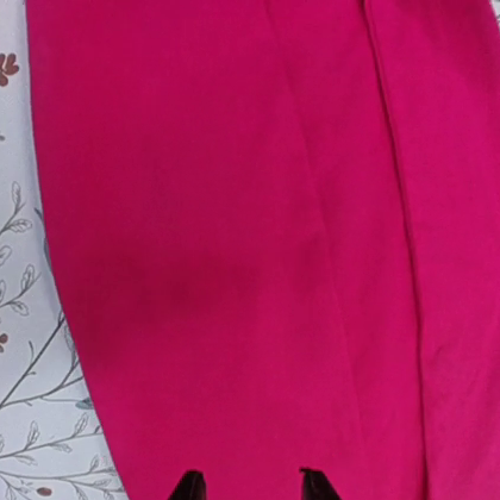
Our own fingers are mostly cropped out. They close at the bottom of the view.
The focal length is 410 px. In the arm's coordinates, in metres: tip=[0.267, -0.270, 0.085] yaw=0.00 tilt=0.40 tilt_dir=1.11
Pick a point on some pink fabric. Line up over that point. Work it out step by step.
Pink fabric: pixel (292, 199)
Going straight down, the gripper lands at: (221, 385)
Error right in the picture ≈ 0.031 m
Error up in the picture ≈ 0.079 m
Picture right, in the arm's axes = (cos(yaw), sin(yaw)) = (cos(0.00), sin(0.00)) = (1.000, 0.000)
Picture up, in the arm's axes = (-sin(yaw), cos(yaw)) = (0.000, 1.000)
Move = error right · picture right + error up · picture up = 0.031 · (1.000, 0.000) + 0.079 · (0.000, 1.000) = (0.031, 0.079) m
Goal = tip + move = (0.267, -0.270) + (0.031, 0.079) = (0.298, -0.191) m
Distance to move = √(0.031² + 0.079²) = 0.085 m
Lined up to begin with (within 0.02 m)? 0.085 ≥ 0.02, so no
